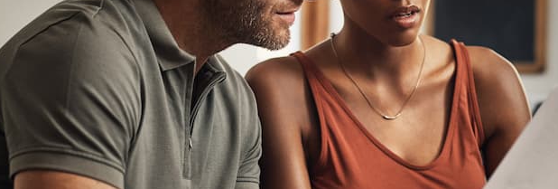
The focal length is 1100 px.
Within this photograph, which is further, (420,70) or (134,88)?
(420,70)

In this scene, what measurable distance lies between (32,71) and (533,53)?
3307mm

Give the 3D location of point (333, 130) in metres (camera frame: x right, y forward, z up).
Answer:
(0.06, 1.28, -0.04)

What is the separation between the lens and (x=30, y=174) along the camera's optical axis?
92 centimetres

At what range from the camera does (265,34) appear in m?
1.13

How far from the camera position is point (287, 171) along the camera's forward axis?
4.04 feet

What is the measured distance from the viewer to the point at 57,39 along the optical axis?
0.97 metres

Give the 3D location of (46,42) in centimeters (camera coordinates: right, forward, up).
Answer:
(-20, 96, 4)

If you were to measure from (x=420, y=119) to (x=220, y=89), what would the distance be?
0.29m

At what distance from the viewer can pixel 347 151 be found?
1.27 m

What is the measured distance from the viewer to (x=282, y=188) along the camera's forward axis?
48.2 inches

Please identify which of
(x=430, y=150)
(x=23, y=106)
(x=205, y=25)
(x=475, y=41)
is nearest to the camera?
(x=23, y=106)

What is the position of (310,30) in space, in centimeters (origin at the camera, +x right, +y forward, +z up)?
(13, 455, 26)

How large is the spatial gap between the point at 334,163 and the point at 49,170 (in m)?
0.43

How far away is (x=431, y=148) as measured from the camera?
1.33 m

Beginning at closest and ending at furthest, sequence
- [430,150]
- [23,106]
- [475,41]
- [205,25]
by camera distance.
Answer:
[23,106] < [205,25] < [430,150] < [475,41]

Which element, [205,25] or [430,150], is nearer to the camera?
[205,25]

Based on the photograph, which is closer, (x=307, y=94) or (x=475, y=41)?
(x=307, y=94)

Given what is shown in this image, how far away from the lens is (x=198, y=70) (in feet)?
3.78

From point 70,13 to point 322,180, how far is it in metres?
0.39

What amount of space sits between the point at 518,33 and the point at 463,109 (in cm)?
284

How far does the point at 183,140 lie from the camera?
3.59 ft

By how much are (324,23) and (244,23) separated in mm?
3433
